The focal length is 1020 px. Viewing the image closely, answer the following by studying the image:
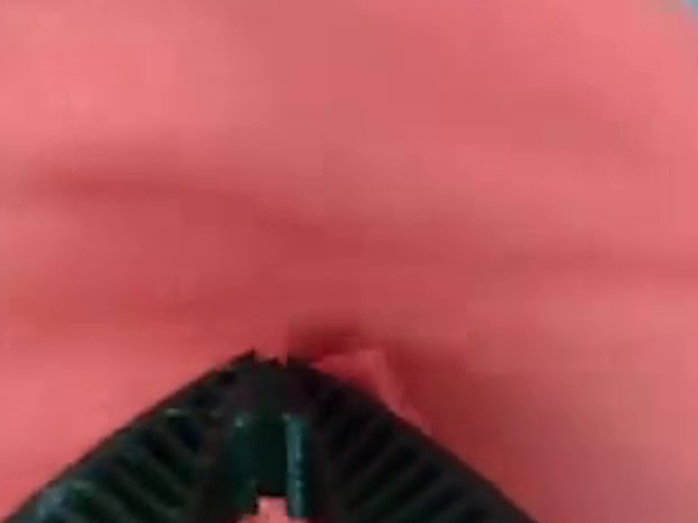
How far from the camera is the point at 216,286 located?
0.132 meters

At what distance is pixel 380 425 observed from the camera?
11.6cm

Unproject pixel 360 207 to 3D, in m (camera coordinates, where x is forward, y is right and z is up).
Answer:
(0.121, 0.001, 0.006)

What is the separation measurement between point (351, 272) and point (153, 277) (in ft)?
0.084

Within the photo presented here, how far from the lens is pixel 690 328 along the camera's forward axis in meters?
0.124

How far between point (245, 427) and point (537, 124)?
0.048 metres

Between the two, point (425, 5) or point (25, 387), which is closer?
point (425, 5)

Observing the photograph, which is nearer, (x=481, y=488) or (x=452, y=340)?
(x=481, y=488)

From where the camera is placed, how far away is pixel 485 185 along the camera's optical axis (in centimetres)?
11.7

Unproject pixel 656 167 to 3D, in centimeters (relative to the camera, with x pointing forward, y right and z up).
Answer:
(11.5, 3.5, 1.1)

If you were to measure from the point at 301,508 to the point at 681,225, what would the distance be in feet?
0.181

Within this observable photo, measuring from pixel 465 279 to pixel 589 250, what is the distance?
0.015 meters

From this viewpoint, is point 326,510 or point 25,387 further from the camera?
point 25,387

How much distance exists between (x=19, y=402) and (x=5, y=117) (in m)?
0.044

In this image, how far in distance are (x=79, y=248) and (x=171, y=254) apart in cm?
1.2

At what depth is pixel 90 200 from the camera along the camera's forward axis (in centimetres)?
12.4

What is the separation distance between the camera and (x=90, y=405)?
0.460ft

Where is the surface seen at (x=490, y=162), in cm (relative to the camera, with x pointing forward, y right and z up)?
(11.5, 1.6, 1.1)

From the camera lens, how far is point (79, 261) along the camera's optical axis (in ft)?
0.425

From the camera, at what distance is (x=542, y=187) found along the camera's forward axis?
11.6 centimetres

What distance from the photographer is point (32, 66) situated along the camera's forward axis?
0.378 ft
